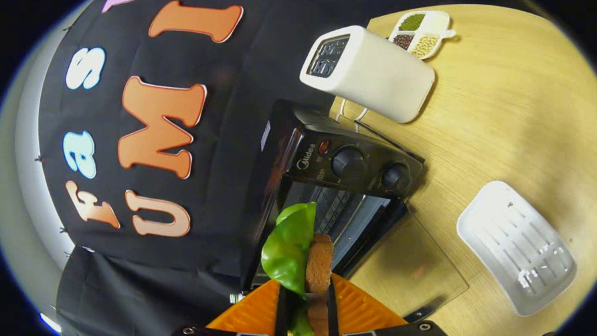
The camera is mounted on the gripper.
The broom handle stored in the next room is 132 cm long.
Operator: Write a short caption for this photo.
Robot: Gripper holding toy food near an oven
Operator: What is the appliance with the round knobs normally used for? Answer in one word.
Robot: Cooking
Operator: Check whether the distance from the camera to the black metal toaster oven seen at <337, 185> is below 0.1 m.
Robot: No.
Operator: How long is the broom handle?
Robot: 132 cm
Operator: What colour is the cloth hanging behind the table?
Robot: The cloth is black.
Operator: Checking: how far is the spot at <150, 235> from my camera right now?
Robot: Approximately 0.821 m.
Operator: How much extra depth does the spot at <170, 264> have over the spot at <322, 63>?
Robot: Approximately 0.619 m.
